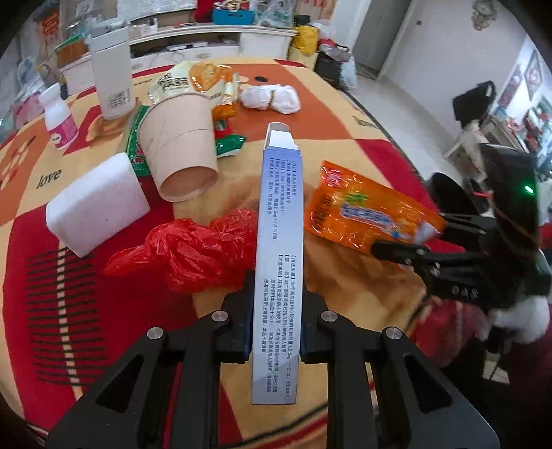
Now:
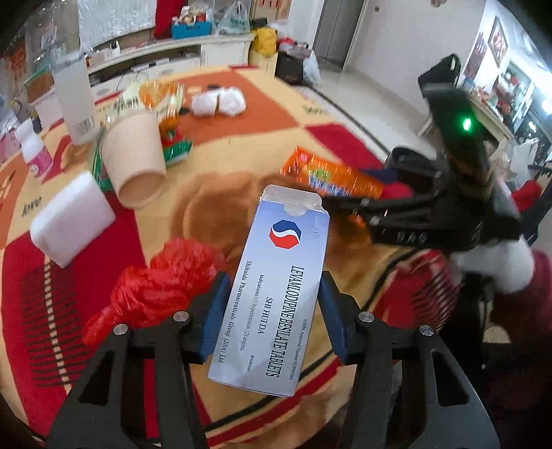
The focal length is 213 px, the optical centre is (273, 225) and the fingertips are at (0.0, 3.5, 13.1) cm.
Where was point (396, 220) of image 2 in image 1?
[451, 275]
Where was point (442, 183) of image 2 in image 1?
[489, 242]
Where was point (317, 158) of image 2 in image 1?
[368, 177]
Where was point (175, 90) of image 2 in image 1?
[231, 77]
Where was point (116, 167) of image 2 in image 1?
[158, 154]
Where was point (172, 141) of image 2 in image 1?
[223, 133]
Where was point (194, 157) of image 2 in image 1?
[245, 154]
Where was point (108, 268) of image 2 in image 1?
[137, 266]
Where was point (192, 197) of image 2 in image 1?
[241, 200]
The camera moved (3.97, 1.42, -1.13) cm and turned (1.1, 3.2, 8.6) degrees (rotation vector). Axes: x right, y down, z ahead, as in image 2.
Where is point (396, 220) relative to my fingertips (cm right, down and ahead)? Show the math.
Same point in image 1: (451, 275)
Lens distortion: too large to triangulate
Estimated depth ≈ 12.7 cm
Right of the camera ≈ 8.3 cm
Down from the camera ≈ -0.3 cm
From the fingertips = (right, down, depth) - fingertips = (8.3, -0.3, 12.7) - (0.0, 3.5, 13.1) = (8.3, -3.8, -0.4) cm
Between the fingers? no
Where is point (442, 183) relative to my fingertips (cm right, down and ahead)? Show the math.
Same point in image 1: (489, 242)
Lens distortion: too large to triangulate
Estimated depth ≈ 13.1 cm
Right of the camera ≈ 13.9 cm
Down from the camera ≈ -3.4 cm
From the fingertips = (right, down, depth) - fingertips = (13.9, -3.4, 13.1) - (0.0, 3.5, 13.1) = (13.9, -6.9, 0.0) cm
Between the fingers? no
